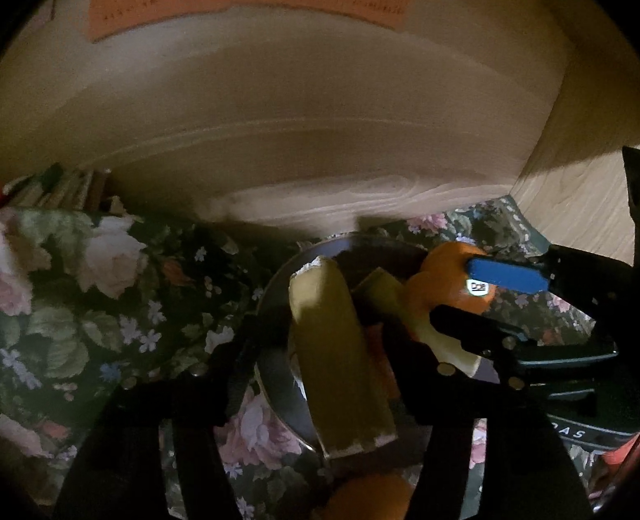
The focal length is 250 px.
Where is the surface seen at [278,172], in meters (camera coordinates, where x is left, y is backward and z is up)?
(0.032, -0.185, 0.067)

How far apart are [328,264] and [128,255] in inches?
4.39

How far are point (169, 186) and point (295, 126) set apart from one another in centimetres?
10.0

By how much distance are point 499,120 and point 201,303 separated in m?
0.35

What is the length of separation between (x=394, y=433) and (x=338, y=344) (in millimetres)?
50

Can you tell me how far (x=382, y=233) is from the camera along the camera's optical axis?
0.26m

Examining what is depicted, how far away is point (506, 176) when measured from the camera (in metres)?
0.30

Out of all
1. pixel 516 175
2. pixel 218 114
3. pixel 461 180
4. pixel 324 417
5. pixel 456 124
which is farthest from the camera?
pixel 516 175

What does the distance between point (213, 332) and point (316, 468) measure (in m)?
0.12

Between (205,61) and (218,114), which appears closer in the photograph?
(205,61)

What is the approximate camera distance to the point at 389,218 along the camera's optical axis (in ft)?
0.89

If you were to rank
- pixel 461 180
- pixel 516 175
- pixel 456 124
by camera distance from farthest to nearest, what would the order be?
pixel 516 175 > pixel 461 180 > pixel 456 124

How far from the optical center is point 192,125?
0.426 ft

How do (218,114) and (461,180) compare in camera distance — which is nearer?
(218,114)

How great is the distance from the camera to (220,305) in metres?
0.16

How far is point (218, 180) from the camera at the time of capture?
0.17 meters

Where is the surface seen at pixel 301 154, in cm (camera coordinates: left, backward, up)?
(1.4, -17.9, 8.0)

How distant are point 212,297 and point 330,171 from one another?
0.442 ft

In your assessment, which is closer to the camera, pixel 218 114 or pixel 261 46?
pixel 261 46

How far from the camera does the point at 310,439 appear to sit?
121 millimetres

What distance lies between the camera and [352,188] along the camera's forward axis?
0.738ft

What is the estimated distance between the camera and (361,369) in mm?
106

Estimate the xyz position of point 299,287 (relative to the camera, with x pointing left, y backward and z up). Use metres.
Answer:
(0.012, -0.141, -0.015)
